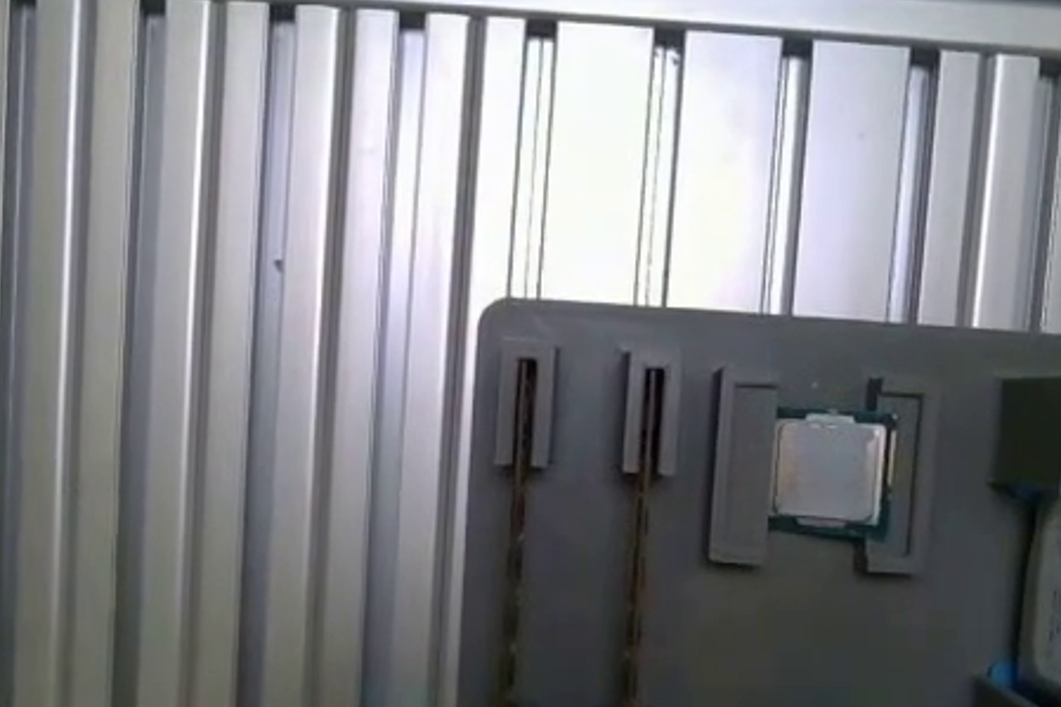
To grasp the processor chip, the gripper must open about 32 mm.
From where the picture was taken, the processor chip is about 273 mm away.
